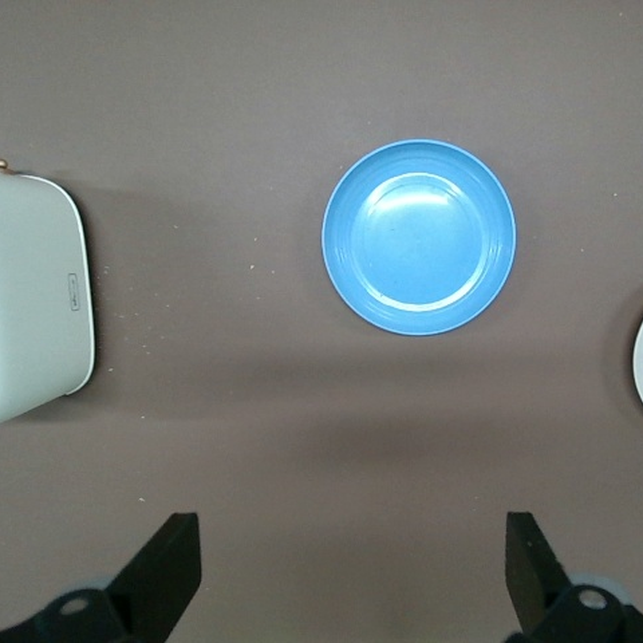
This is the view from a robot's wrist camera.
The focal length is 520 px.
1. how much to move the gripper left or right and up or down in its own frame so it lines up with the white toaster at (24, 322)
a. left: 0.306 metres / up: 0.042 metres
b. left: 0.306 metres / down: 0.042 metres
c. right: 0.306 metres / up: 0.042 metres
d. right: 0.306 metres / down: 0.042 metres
a
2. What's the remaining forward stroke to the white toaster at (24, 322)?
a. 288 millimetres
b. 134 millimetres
a
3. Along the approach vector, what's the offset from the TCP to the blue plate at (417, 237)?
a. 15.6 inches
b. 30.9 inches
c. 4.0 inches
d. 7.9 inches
a
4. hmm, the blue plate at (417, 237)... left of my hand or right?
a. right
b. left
a
